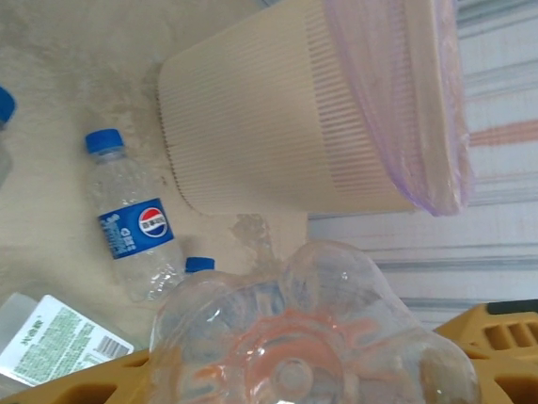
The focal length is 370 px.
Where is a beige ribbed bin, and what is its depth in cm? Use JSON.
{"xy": [321, 105], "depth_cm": 31.3}
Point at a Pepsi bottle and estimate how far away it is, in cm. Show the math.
Location: (133, 218)
Edge pixels: (105, 129), (159, 296)
Span in pixels = sqrt((159 - 105)**2 + (296 - 129)**2) = 176 px
True span ~ 15.7 cm
Distance from the camera = focal length * true span / span in pixels = 370 * 15.7 / 176 = 33.0 cm
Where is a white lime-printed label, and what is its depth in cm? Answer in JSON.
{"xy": [59, 343], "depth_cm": 26.7}
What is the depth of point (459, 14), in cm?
68.1
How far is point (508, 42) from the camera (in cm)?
64.3
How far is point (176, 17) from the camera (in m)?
0.450
